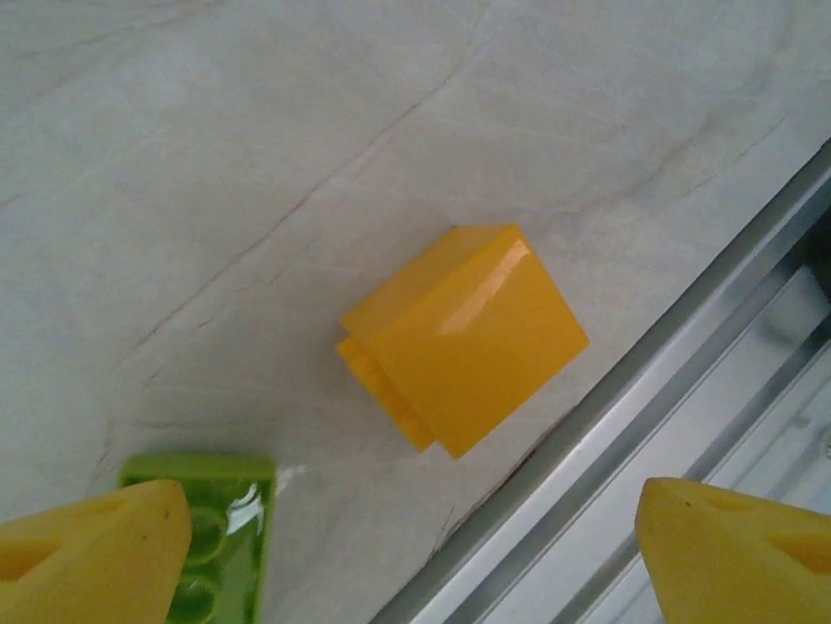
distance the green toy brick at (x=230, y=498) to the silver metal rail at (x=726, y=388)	14.8 cm
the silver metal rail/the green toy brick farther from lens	the silver metal rail
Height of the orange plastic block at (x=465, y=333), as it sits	3.2 cm
